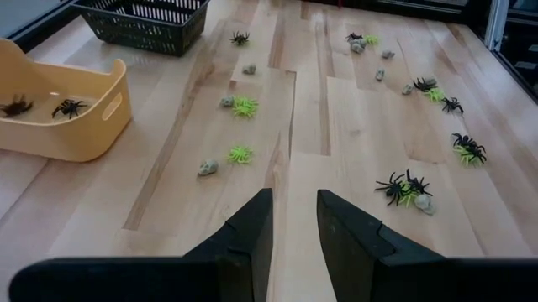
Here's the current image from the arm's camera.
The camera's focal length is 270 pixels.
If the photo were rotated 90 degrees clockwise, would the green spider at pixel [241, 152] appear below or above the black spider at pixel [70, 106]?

Below

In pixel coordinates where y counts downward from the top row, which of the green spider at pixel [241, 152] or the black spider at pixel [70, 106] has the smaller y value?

The black spider

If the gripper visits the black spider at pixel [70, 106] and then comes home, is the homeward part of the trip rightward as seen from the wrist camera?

Yes

